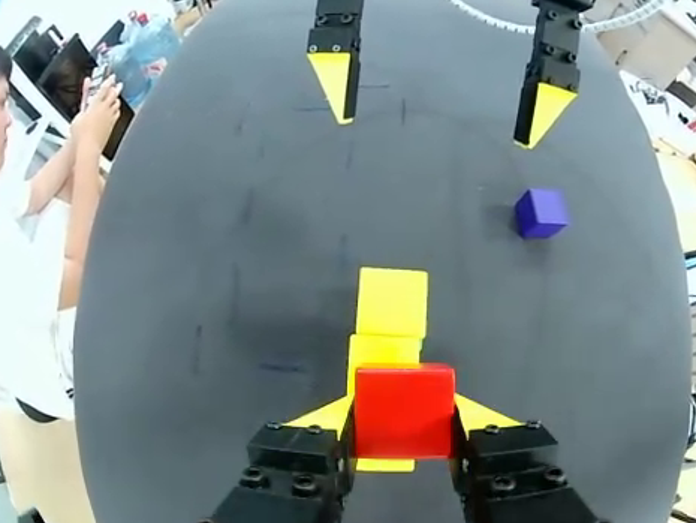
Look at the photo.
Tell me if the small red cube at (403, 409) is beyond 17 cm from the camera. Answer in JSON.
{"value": false}
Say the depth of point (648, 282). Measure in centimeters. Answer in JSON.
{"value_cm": 20.4}
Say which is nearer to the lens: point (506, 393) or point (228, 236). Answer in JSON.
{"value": "point (506, 393)"}
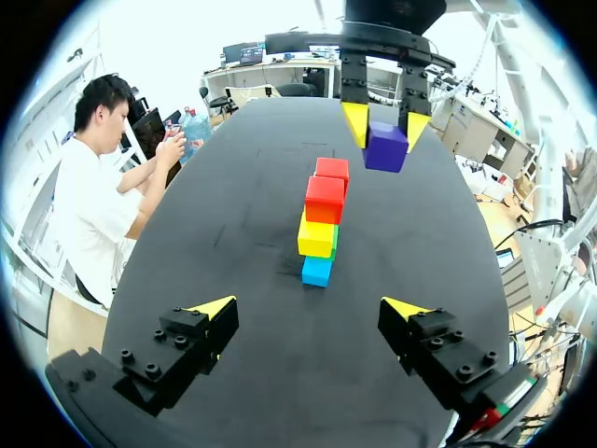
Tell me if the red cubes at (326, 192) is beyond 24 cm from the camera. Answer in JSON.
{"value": false}
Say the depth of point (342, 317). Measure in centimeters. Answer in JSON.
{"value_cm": 20.9}
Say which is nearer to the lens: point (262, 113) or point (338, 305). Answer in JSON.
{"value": "point (338, 305)"}
